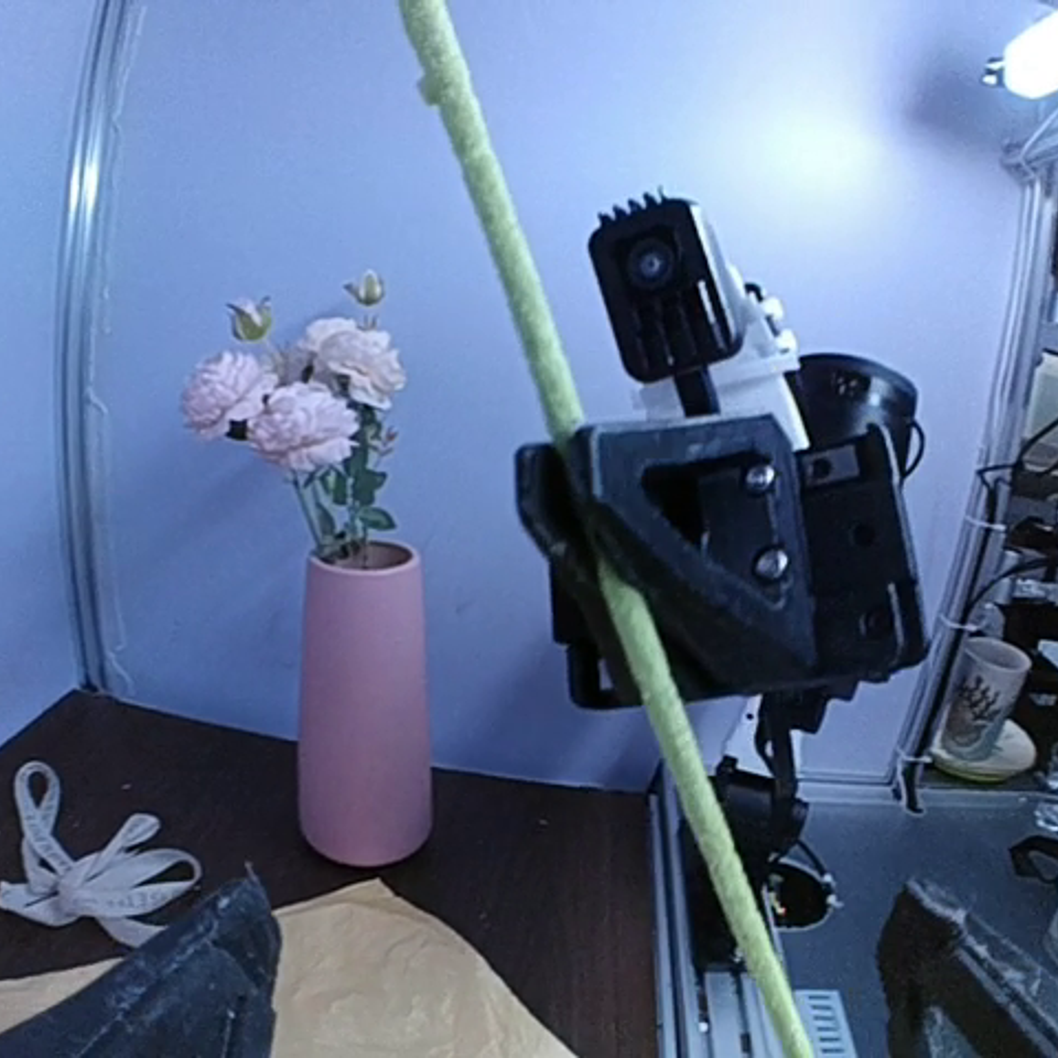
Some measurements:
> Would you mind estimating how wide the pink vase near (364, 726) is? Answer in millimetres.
102 mm, roughly.
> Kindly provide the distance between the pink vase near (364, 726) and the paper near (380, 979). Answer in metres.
Around 0.195 m.
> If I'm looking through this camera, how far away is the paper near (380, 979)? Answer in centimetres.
It's about 45.0 cm away.
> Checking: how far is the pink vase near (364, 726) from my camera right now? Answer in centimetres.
Roughly 55.1 cm from the viewpoint.
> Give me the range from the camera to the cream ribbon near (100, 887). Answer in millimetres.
470 mm.
